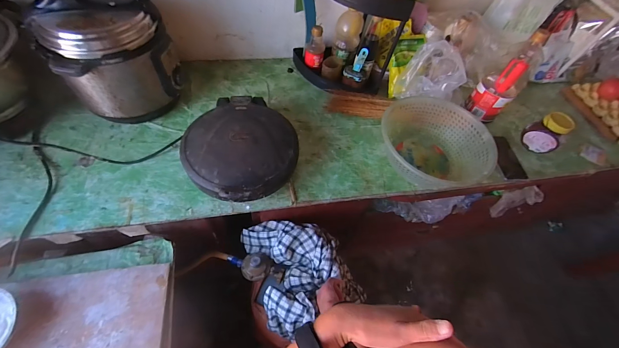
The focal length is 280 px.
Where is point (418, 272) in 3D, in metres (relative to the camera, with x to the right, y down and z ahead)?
(0.567, 0.514, 1.448)

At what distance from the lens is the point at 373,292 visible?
1353 mm

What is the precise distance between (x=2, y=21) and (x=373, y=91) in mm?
966

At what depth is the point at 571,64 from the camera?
106.2 cm

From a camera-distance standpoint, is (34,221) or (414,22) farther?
(414,22)

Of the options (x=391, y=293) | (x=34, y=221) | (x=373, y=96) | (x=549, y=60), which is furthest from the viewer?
(x=391, y=293)

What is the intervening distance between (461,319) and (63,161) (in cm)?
172.7

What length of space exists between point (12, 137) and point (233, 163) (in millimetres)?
607

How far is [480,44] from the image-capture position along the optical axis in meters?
0.86

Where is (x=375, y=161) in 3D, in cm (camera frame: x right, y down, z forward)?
(19.4, -3.8, 81.3)

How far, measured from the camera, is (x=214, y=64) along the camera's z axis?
967 millimetres

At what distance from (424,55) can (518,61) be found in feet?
0.85

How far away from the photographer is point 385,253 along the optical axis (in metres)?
1.40

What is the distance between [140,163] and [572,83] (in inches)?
61.54

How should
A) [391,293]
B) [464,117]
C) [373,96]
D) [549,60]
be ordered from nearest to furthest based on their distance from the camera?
1. [464,117]
2. [373,96]
3. [549,60]
4. [391,293]

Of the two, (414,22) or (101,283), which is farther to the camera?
(414,22)

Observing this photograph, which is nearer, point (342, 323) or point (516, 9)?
point (342, 323)

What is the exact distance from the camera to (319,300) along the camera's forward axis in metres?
0.66

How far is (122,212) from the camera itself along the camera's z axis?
0.65 metres

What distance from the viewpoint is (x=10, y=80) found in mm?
648

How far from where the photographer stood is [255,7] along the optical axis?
859 mm

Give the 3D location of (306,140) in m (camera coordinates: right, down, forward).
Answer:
(-0.009, -0.097, 0.809)

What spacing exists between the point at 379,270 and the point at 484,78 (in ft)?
3.07
